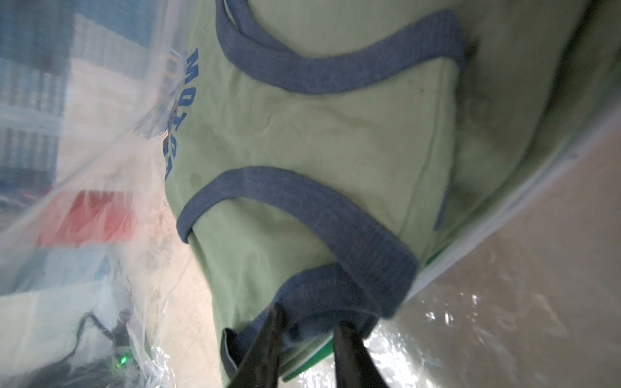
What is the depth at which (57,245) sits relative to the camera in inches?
13.66

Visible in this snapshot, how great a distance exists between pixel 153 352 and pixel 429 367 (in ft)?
1.187

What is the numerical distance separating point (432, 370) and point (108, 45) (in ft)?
2.158

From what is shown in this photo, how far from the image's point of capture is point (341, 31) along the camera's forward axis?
0.307 ft

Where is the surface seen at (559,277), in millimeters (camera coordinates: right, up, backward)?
(87, -28, -75)

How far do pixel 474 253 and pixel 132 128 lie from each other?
640 millimetres

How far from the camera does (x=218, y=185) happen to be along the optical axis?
0.475 ft

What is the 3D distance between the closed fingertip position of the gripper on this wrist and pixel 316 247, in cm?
2.8

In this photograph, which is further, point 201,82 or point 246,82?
point 201,82

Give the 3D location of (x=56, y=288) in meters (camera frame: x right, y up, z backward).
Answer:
(-0.561, -0.201, -0.486)

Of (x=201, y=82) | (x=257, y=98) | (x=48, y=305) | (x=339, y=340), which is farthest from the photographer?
(x=48, y=305)

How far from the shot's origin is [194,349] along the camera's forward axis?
0.231 m

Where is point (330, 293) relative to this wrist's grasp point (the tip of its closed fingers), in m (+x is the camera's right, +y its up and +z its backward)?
(0.009, 0.012, 0.006)

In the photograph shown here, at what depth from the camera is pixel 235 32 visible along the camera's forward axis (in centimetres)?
14.2

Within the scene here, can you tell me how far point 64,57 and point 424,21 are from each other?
60.8 centimetres

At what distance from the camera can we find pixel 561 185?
0.248ft

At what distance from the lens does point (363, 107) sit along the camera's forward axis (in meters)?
0.085

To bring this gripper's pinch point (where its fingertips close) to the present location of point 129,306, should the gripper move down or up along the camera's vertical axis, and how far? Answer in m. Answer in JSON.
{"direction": "down", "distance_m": 0.134}

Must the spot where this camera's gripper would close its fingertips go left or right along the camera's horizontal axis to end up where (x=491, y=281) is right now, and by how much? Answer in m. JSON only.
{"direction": "right", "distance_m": 0.072}

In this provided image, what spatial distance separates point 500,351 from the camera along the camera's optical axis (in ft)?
0.272

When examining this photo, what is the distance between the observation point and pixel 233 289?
13.8 cm

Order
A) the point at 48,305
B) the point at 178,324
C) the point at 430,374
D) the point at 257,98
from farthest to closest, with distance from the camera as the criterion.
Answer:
1. the point at 48,305
2. the point at 178,324
3. the point at 257,98
4. the point at 430,374

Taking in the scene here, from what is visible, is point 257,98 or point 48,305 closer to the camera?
point 257,98

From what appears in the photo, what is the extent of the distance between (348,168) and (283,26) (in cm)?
8.7

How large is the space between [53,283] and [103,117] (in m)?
0.361

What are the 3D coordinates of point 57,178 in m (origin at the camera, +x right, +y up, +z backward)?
(-0.502, 0.026, -0.437)

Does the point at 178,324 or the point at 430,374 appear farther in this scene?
the point at 178,324
